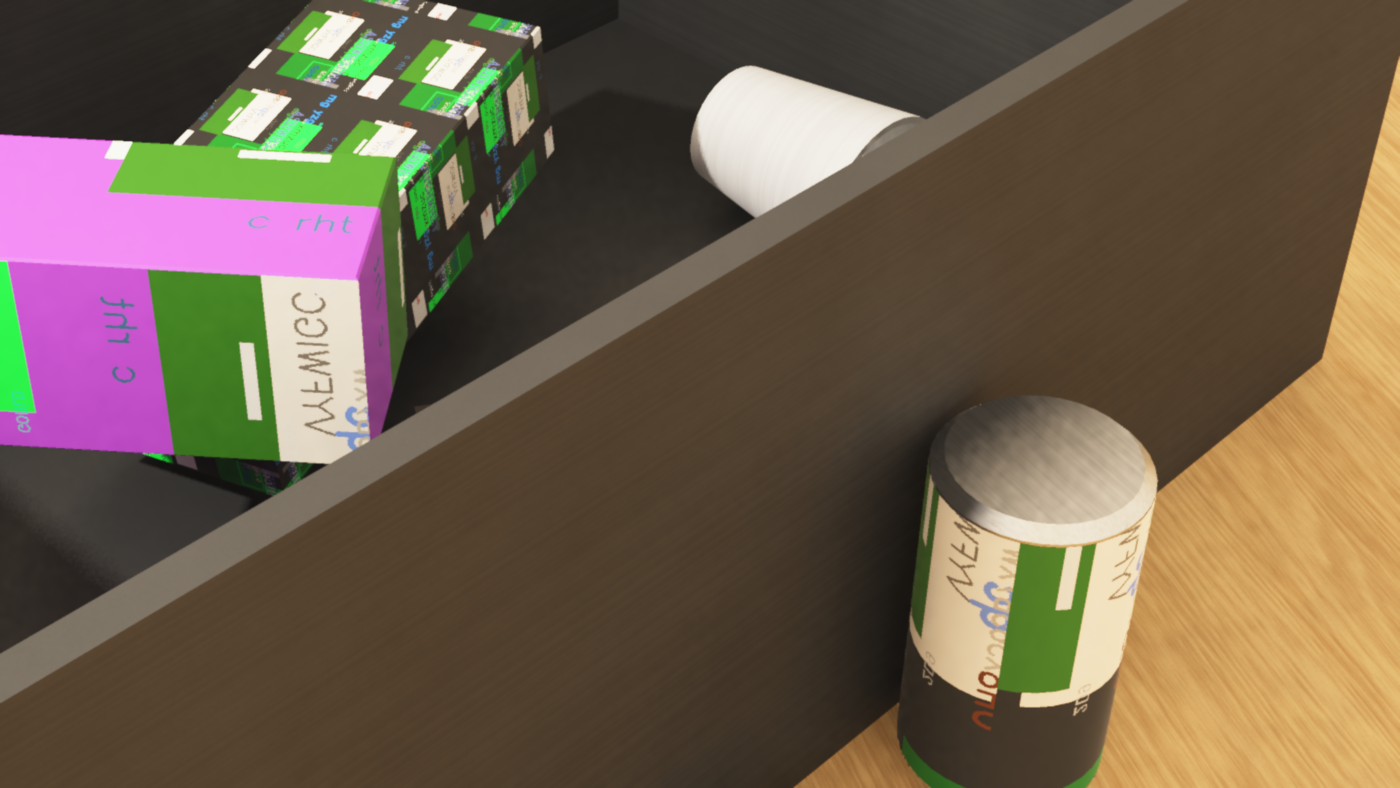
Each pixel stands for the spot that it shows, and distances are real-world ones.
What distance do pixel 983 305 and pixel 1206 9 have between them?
0.12 metres

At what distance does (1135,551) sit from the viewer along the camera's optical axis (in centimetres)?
63.1

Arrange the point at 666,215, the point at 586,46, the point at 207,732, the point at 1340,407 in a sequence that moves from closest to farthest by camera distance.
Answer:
the point at 207,732, the point at 1340,407, the point at 666,215, the point at 586,46

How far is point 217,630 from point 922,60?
0.56m

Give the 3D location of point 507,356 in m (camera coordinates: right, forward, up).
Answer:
(-0.075, 0.861, 0.015)

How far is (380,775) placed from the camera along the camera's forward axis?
0.52 metres

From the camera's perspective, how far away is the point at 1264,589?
0.77m

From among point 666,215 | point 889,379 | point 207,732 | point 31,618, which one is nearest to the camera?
point 207,732

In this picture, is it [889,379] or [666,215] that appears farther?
[666,215]

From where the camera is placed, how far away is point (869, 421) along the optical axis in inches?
24.50

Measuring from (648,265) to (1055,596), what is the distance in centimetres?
33.2

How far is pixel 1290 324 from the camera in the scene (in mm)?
836

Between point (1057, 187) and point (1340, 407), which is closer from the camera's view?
point (1057, 187)

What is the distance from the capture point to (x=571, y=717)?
57.5 cm

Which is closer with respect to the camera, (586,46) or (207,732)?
(207,732)

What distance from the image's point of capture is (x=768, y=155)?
88.2cm

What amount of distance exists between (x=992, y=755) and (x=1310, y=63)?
0.26 metres

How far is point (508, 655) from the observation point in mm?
539

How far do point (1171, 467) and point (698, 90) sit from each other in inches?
12.72

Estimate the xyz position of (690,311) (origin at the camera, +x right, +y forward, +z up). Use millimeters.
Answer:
(-2, 530, 20)

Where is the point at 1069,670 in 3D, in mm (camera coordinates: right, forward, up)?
(109, 646, -81)

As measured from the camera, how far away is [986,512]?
61.8 centimetres

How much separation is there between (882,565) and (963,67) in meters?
0.33
